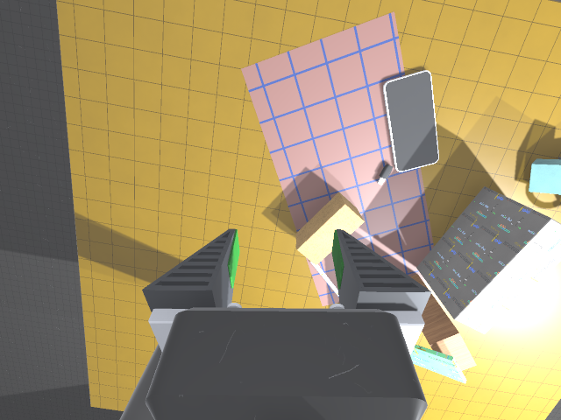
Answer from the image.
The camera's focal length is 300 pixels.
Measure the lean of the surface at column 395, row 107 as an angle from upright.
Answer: ~90 degrees
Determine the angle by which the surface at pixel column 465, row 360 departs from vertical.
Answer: ~90 degrees
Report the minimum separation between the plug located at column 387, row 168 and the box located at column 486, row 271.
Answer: ~15 centimeters
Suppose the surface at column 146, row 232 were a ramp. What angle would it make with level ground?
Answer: ~0 degrees
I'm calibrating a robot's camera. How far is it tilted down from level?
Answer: ~69 degrees
